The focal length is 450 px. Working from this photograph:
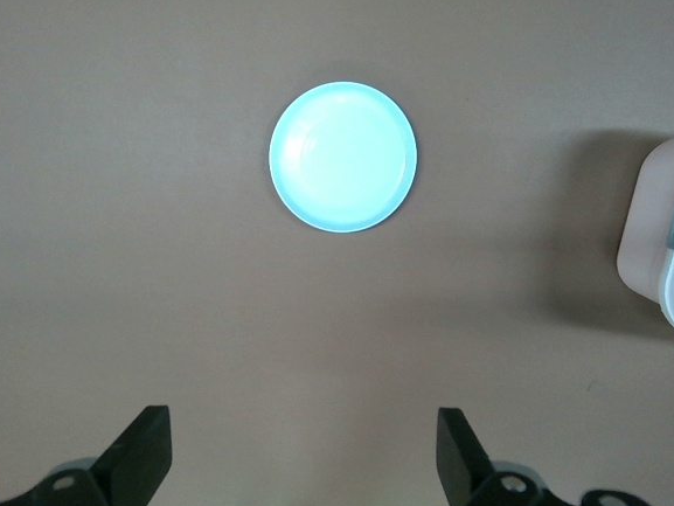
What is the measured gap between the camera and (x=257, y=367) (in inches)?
25.15

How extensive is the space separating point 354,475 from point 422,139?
1.589ft

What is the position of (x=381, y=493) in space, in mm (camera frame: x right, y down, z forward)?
(66, 357, 660)

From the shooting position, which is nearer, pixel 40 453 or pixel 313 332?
pixel 313 332

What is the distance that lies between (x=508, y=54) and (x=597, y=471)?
58.2cm

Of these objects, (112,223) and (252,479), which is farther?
(252,479)

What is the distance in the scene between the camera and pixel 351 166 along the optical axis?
583mm

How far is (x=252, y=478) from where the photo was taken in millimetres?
668

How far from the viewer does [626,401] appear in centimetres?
61.8

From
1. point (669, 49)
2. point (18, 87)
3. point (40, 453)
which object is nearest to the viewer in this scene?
point (669, 49)

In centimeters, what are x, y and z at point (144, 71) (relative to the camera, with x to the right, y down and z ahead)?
(-24.9, -23.4, 58.3)

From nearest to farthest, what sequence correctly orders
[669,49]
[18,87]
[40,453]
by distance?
[669,49] → [18,87] → [40,453]

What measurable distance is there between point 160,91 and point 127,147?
86mm

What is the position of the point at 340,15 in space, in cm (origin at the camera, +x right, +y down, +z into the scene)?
(0.4, -29.2, 56.1)

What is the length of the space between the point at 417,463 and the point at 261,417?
23.7 cm

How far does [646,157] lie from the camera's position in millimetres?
567

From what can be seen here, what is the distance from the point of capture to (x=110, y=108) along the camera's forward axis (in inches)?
23.33

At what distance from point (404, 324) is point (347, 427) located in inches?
6.85

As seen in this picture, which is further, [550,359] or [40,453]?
[40,453]

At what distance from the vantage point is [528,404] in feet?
2.055

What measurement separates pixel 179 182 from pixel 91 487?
0.546 metres

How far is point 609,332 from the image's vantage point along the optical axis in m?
0.604

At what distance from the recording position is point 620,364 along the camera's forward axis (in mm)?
610
